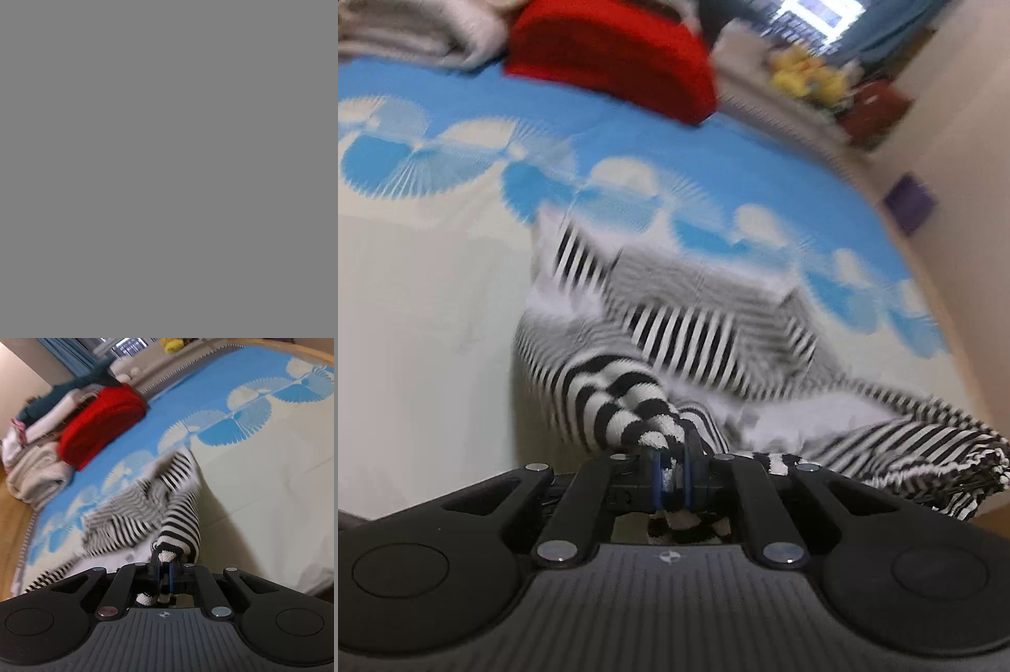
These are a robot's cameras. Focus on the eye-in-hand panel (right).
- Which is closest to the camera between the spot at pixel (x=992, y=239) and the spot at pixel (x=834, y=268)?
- the spot at pixel (x=834, y=268)
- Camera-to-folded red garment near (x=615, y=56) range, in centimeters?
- 75.7 centimeters
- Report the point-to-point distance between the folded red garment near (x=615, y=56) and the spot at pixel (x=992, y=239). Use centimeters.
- 152.3 centimeters
